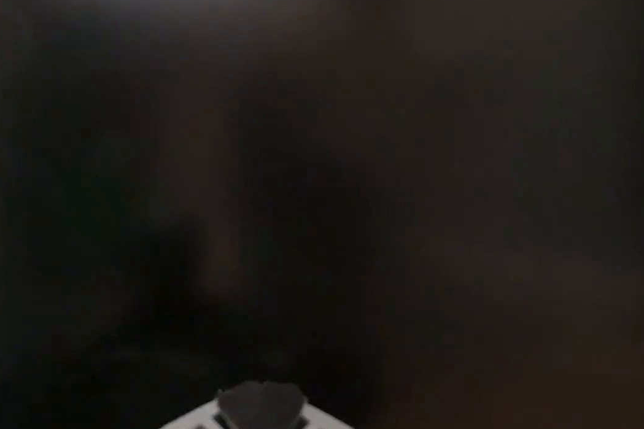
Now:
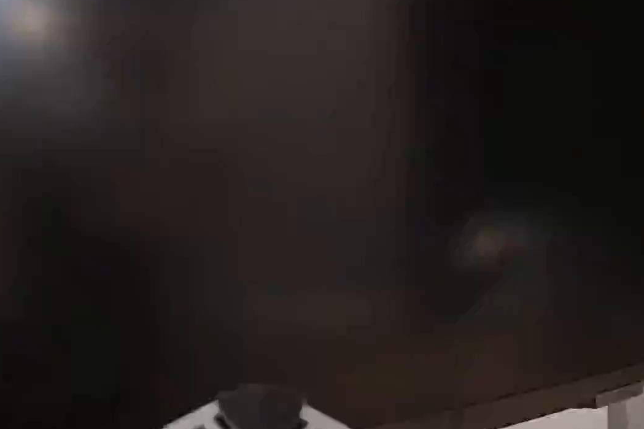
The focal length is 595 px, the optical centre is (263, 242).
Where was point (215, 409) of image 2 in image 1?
on the gripper
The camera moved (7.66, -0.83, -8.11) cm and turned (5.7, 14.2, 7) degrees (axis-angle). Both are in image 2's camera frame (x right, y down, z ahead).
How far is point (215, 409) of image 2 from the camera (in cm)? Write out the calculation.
Same point in image 1: it moves with the camera, so can't triangulate
Depth ~ 11.1 cm
